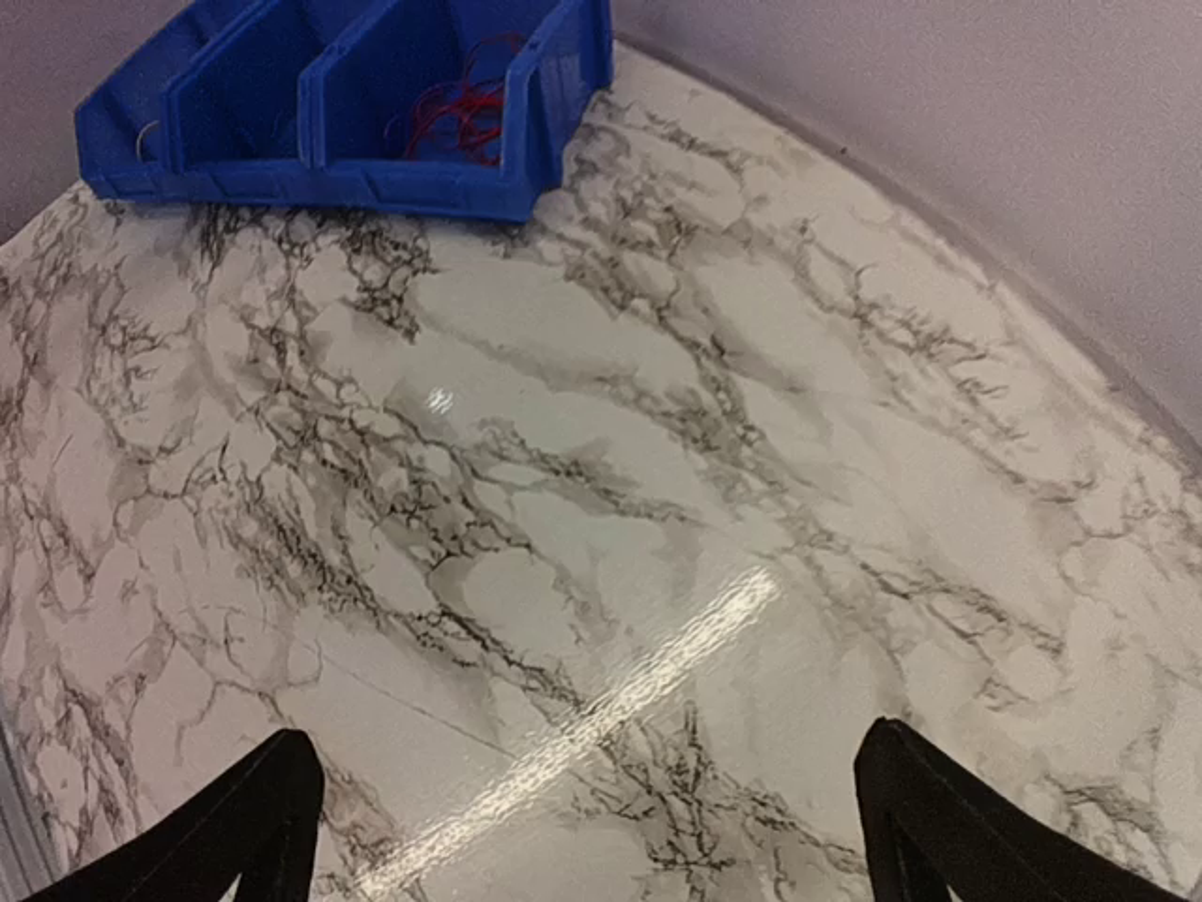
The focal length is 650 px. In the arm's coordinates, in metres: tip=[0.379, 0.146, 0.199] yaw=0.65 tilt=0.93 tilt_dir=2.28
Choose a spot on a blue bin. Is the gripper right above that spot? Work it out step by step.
Blue bin: pixel (314, 121)
Going straight down, the gripper lands at: (624, 763)
Gap right in the image: about -0.184 m
Gap up in the image: about 0.363 m
Image right, in the arm's axes = (cos(yaw), sin(yaw)) = (cos(0.65), sin(0.65)) = (0.796, 0.605)
Image up, in the arm's axes = (-sin(yaw), cos(yaw)) = (-0.605, 0.796)
Move = gap right * image right + gap up * image up = -0.184 * (0.796, 0.605) + 0.363 * (-0.605, 0.796) = (-0.366, 0.178) m
Target = tip + move = (0.379, 0.146) + (-0.366, 0.178) = (0.013, 0.324) m
Length of the move = sqrt((-0.366)^2 + 0.178^2) = 0.407 m
Lined up (within 0.02 m)? 0.407 >= 0.02, so no
